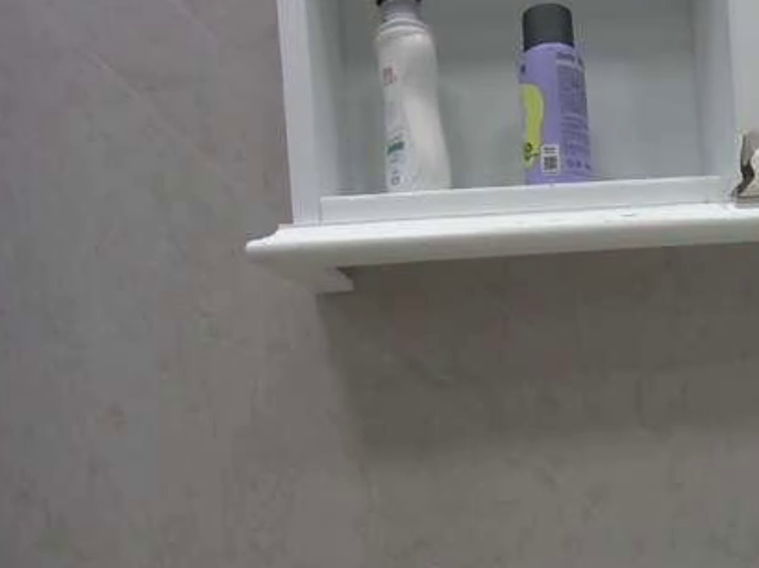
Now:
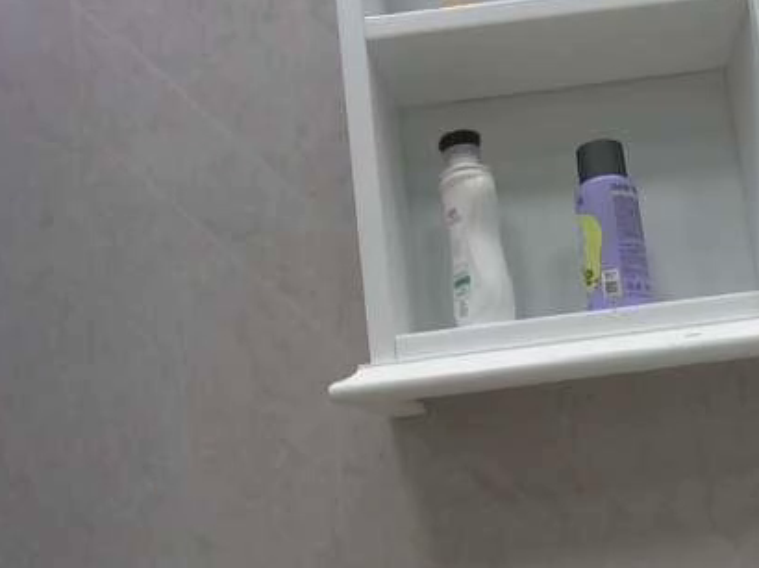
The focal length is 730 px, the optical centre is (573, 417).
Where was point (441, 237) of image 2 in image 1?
[375, 99]
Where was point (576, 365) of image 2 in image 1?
[508, 239]
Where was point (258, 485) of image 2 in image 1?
[174, 356]
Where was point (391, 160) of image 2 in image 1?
[323, 9]
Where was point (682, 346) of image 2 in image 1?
[618, 226]
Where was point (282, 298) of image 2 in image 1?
[203, 158]
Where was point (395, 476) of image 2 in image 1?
[320, 354]
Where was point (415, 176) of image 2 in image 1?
[351, 34]
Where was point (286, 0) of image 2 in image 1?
out of view
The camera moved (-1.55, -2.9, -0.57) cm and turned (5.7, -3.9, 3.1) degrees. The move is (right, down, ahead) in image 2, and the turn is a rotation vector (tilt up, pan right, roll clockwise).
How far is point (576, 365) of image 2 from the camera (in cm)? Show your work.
Same point in image 1: (508, 239)
Lens distortion: small
Without the rotation = (508, 239) rotated by (-5.7, 3.9, -3.1) degrees = (551, 317)
Disparity in y = 317 - 365 = -48 px
Pixels from centre = 317 - 417 = -100 px
Depth = (focal length * move down - pixels from centre * move ahead) / disparity = (730 * (-2.9) - (-100) * (-0.57)) / (-48) = (-2117 - 57) / (-48) = -2174 / (-48) = 45.3 cm
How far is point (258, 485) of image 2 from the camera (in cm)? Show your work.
Same point in image 1: (174, 356)
Lens distortion: small
Without the rotation = (174, 356) rotated by (-5.7, 3.9, -3.1) degrees = (236, 449)
Disparity in y = 449 - 485 = -36 px
Pixels from centre = 449 - 417 = 32 px
Depth = (focal length * move down - pixels from centre * move ahead) / disparity = (730 * (-2.9) - 32 * (-0.57)) / (-36) = (-2117 - (-18.24)) / (-36) = -2098.76 / (-36) = 58.3 cm
